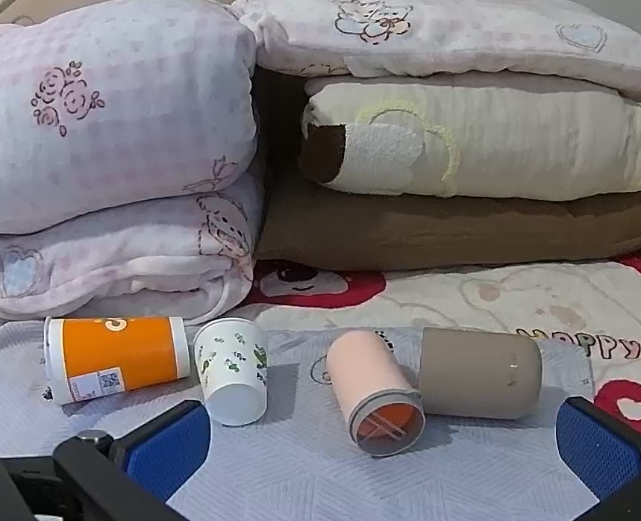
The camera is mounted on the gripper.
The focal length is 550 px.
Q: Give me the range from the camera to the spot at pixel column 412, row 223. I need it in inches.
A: 28 inches.
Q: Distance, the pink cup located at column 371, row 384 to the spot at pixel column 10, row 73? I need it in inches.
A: 20 inches.
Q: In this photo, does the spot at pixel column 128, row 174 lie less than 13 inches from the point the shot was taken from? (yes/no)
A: No.
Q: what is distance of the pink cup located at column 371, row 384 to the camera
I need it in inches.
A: 17 inches.
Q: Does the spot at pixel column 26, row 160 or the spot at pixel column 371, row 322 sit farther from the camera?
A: The spot at pixel column 371, row 322.
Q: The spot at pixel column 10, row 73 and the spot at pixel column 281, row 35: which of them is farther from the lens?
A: The spot at pixel column 281, row 35.
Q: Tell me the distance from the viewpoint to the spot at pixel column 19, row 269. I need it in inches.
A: 24 inches.
